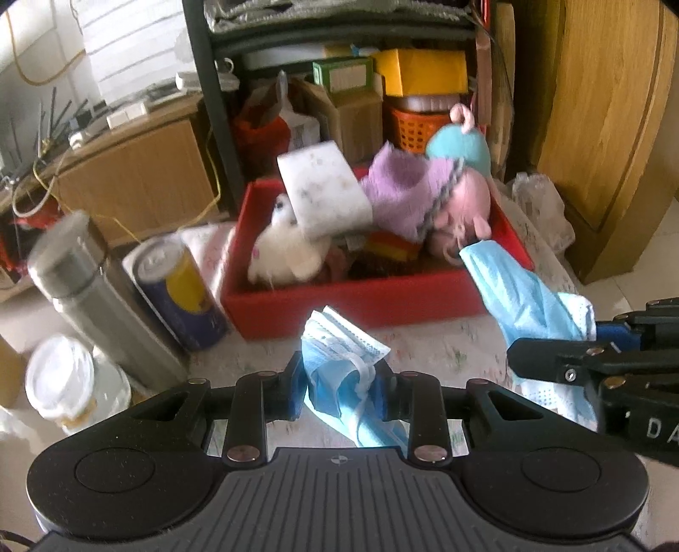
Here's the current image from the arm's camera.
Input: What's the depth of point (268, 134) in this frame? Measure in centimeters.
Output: 60.6cm.
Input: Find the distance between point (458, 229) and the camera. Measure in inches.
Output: 11.3in.
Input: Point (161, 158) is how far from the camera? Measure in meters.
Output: 0.543m.
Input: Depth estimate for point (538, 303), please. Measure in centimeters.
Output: 12.2cm.
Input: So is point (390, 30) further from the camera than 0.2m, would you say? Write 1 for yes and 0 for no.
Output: 1
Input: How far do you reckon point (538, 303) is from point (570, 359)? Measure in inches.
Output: 1.3in.
